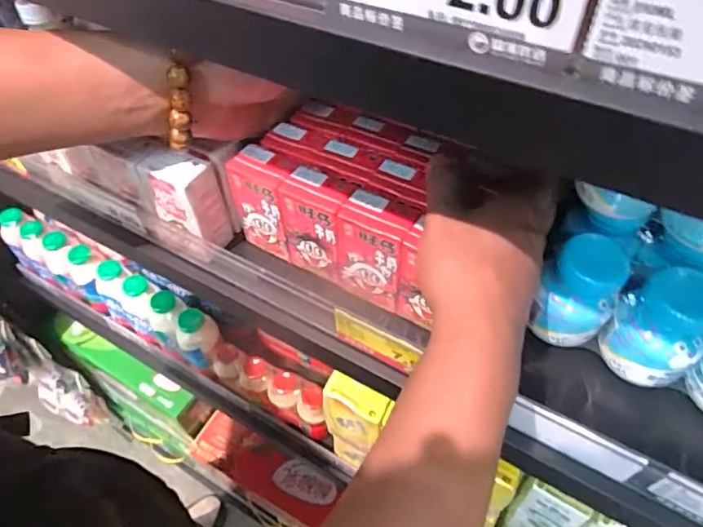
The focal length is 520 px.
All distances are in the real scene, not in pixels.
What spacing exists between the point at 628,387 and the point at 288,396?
409mm

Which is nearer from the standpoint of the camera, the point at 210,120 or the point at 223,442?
the point at 210,120

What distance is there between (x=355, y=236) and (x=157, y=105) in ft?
0.514

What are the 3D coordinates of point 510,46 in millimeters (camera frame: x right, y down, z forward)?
(51, -70, 167)

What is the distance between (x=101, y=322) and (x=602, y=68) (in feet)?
2.698

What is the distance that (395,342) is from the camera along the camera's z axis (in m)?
0.351

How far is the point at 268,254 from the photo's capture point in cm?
44.0

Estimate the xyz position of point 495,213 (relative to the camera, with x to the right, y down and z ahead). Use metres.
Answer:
(0.080, -0.028, 0.288)

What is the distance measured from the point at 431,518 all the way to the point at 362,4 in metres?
0.203

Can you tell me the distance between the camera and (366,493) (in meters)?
0.233

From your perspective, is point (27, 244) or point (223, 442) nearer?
point (27, 244)

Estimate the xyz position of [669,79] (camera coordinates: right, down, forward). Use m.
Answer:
(0.092, -0.053, 0.150)

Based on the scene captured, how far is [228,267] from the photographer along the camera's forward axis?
0.434 m

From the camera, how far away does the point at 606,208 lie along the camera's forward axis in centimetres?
33.7

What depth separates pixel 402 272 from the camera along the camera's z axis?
356 millimetres

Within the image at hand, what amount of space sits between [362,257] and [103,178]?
0.233 m

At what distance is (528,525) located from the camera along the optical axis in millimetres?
483

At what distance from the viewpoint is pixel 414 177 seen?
369 millimetres

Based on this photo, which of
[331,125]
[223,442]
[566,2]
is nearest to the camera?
[566,2]

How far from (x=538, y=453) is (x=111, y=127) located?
0.349 metres

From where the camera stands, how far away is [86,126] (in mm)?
327

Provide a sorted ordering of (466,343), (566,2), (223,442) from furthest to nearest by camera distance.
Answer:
(223,442) → (466,343) → (566,2)

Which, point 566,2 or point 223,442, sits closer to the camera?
point 566,2
